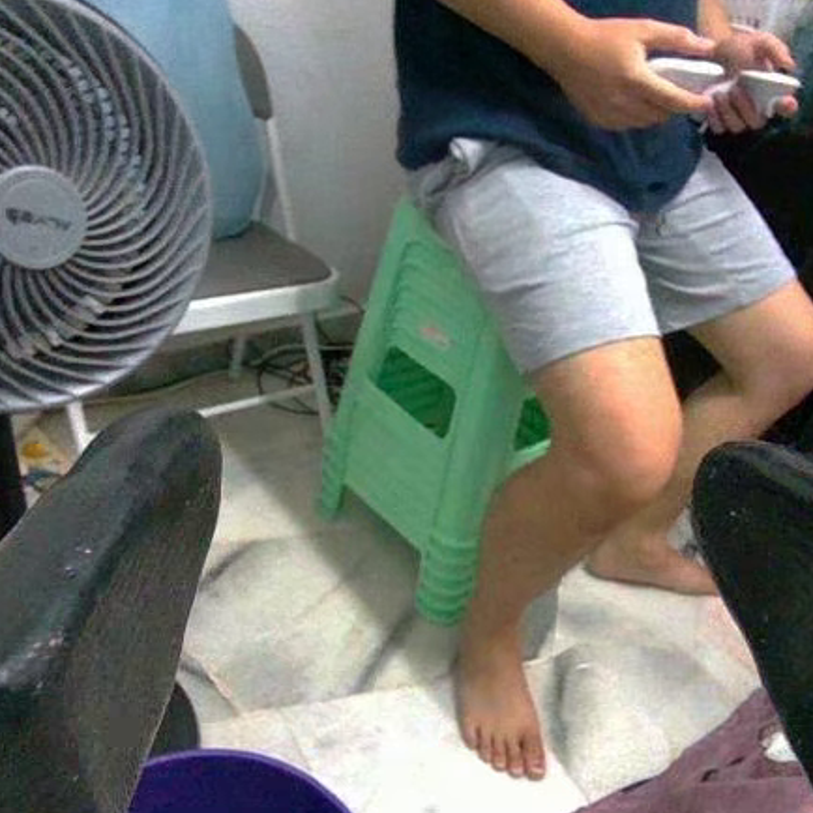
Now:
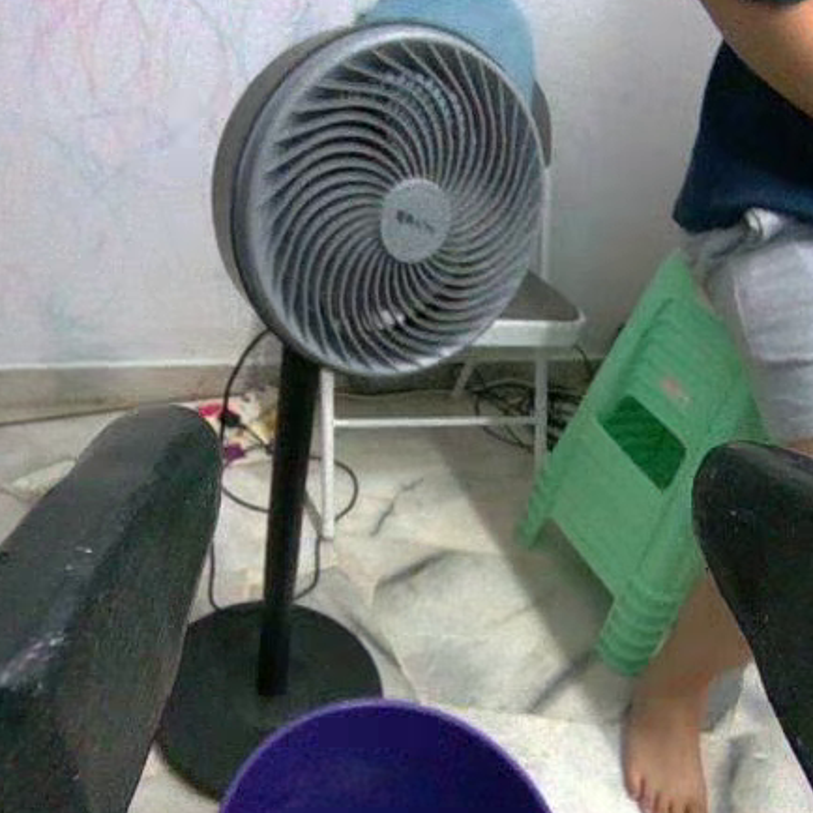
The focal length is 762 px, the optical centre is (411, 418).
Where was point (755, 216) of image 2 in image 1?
[458, 146]
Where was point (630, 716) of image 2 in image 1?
[457, 667]
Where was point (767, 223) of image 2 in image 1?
[470, 152]
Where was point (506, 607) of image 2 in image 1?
[318, 589]
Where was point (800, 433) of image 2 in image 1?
[539, 359]
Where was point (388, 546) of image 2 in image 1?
hidden
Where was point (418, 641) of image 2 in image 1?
[231, 650]
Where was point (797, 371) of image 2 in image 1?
[524, 298]
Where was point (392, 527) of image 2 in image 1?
hidden
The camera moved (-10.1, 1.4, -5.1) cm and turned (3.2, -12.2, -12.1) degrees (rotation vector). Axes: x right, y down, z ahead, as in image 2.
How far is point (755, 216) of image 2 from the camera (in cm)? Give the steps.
In image 1: (458, 146)
Lens distortion: small
With the camera's turn undone = (458, 146) rotated by (-3.2, 12.2, 12.1) degrees = (676, 216)
Shift in x = 676 - 755 = -79 px
Pixels from centre = 676 - 411 = 265 px
Depth = (focal length × move right - pixels from centre × move ahead) / shift = (762 × (-10.1) - 265 × (-5.1)) / (-79) = (-7696.2 - (-1351.5)) / (-79) = -6344.7 / (-79) = 80.3 cm
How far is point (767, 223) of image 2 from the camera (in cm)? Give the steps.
In image 1: (470, 152)
Lens distortion: small
With the camera's turn undone = (470, 152) rotated by (-3.2, 12.2, 12.1) degrees = (688, 223)
Shift in x = 688 - 767 = -79 px
Pixels from centre = 688 - 411 = 277 px
Depth = (focal length × move right - pixels from centre × move ahead) / shift = (762 × (-10.1) - 277 × (-5.1)) / (-79) = (-7696.2 - (-1412.7)) / (-79) = -6283.5 / (-79) = 79.5 cm
